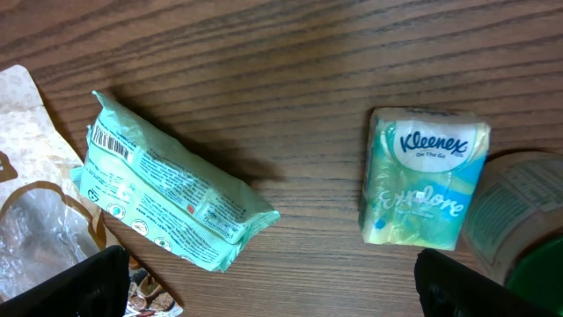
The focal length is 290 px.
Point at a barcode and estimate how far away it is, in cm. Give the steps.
Position in the image: (102, 137)
Opposite edges: (93, 130), (131, 160)
Span in pixels = sqrt((131 - 93)^2 + (160 - 130)^2) = 48 px
Actual span: about 2.7 cm
Depth = focal length * actual span / span in pixels = 290 * 2.7 / 48 = 16.3 cm
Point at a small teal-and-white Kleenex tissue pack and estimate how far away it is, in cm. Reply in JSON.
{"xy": [428, 144], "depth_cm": 13.4}
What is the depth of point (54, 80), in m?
0.177
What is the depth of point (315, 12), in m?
0.140
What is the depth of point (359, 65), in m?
0.148
